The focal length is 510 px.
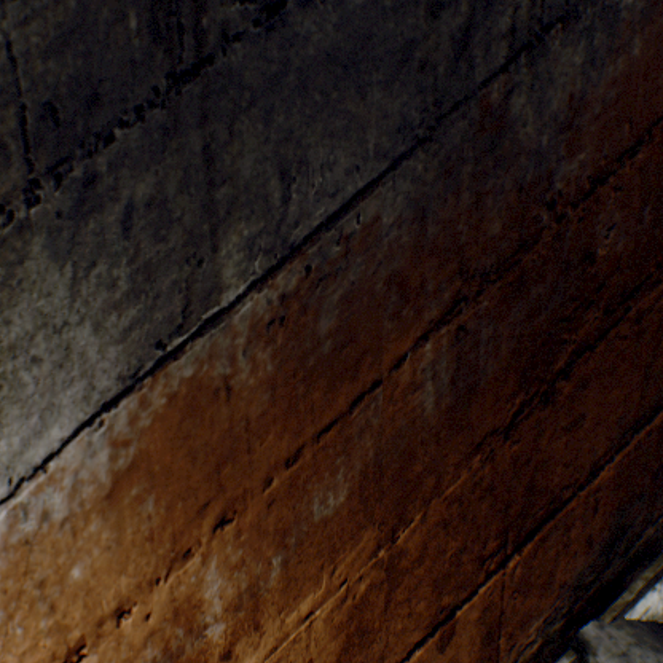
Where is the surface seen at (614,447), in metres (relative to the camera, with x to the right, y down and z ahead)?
(0.59, 0.23, 1.13)

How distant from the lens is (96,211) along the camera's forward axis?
63 cm

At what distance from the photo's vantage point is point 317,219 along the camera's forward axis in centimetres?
73

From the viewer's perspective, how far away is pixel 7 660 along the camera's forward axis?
0.81 metres

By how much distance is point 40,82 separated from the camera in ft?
1.81

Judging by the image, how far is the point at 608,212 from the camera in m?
0.92

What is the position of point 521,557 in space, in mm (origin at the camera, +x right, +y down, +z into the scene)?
(388, 452, 1140)

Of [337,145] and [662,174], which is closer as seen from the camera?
[337,145]

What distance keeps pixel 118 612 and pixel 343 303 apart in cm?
59

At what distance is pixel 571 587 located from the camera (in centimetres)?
123

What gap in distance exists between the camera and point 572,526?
3.83 ft

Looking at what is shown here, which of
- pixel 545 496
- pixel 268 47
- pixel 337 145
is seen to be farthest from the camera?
pixel 545 496

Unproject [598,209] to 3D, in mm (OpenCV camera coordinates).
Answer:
(475, -222, 906)

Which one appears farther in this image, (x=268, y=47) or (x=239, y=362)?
(x=239, y=362)

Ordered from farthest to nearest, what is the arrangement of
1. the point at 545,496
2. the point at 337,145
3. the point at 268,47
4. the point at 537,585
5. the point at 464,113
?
the point at 537,585 > the point at 545,496 > the point at 464,113 > the point at 337,145 > the point at 268,47

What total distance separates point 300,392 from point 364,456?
18 centimetres

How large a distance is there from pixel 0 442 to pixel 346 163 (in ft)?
1.99

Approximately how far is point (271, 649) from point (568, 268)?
0.86 meters

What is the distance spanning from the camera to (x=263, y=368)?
0.79m

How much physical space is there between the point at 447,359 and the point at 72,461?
0.60 metres

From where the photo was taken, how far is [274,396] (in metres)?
0.81

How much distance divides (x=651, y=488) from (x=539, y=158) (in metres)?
0.82

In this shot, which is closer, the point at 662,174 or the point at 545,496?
the point at 662,174
